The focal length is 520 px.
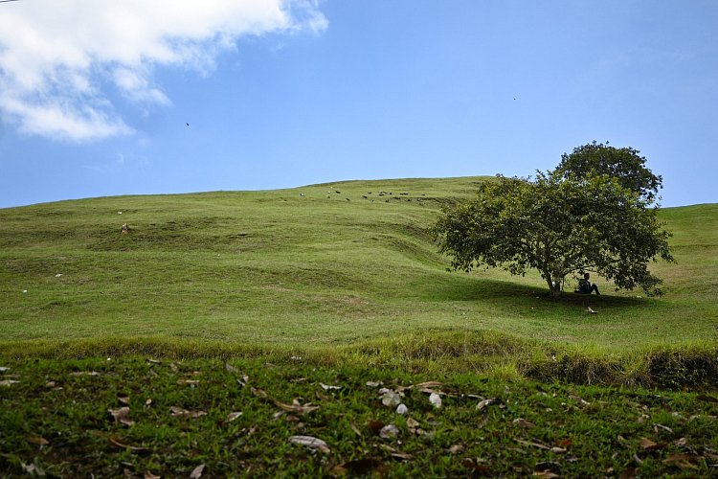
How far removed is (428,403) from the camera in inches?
339

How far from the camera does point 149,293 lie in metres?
23.0

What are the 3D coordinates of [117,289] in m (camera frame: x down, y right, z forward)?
(2.27, -10.92, 23.62)

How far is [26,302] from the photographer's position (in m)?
21.5

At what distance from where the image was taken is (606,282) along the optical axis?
36.5 metres

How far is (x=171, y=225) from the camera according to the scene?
39281mm

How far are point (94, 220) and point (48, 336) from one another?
27.9m

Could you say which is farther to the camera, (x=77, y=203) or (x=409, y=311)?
(x=77, y=203)

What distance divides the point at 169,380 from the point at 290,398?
2.14 metres

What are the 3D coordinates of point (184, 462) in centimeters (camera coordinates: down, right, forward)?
(270, -212, 634)

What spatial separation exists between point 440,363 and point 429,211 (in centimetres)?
4175

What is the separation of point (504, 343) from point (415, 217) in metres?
34.5

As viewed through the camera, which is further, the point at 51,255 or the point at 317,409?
the point at 51,255

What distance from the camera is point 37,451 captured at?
6.21m

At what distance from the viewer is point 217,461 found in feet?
20.9

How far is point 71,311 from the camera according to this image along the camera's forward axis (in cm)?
2012

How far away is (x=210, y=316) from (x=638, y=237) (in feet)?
70.0

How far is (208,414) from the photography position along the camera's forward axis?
299 inches

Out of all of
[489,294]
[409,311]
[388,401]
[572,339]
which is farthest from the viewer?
[489,294]

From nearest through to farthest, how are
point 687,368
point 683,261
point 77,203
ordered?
point 687,368 < point 683,261 < point 77,203

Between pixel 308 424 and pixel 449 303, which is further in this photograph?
pixel 449 303

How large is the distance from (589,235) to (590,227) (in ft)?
2.49

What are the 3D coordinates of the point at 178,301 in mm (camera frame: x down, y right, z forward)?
(2592, -7576, 21953)
